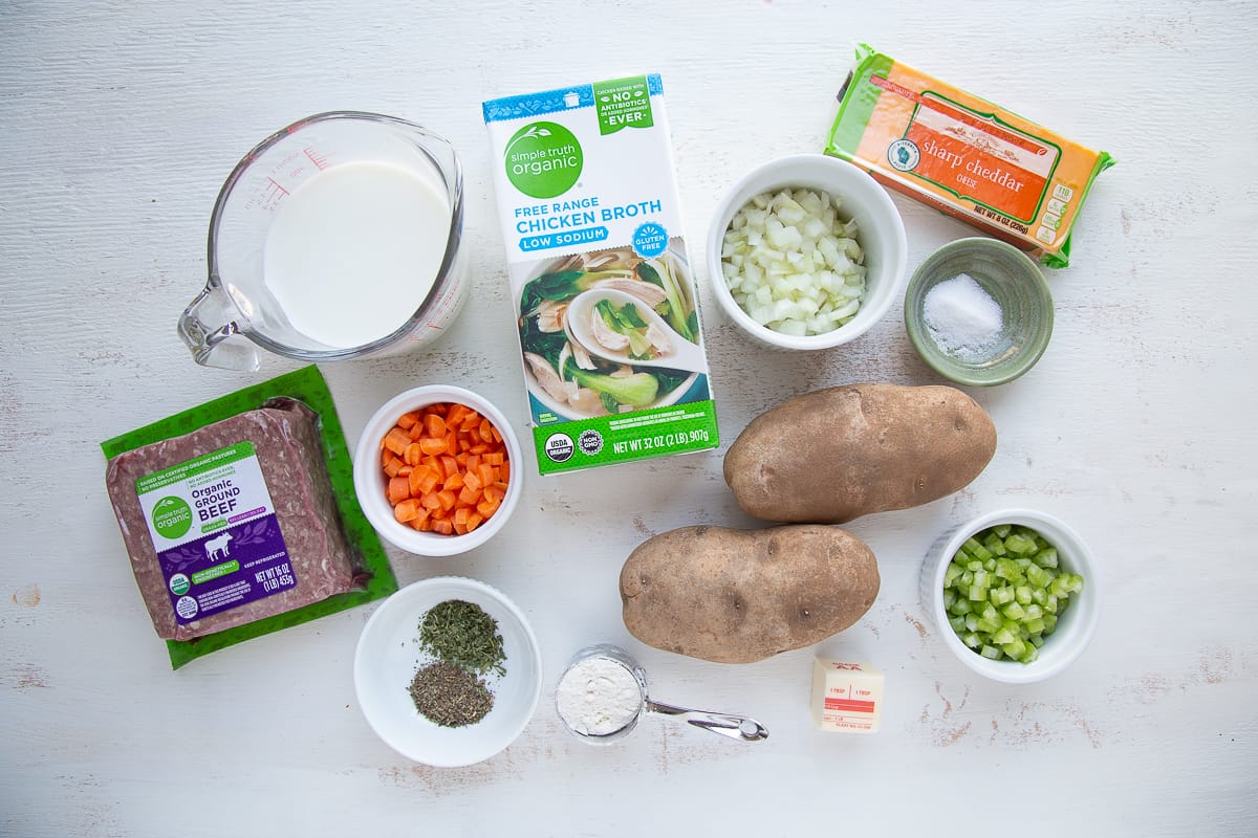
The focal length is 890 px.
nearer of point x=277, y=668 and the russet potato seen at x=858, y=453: the russet potato seen at x=858, y=453
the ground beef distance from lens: 0.487 meters
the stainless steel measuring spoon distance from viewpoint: 0.498 meters
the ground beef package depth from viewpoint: 0.488 meters
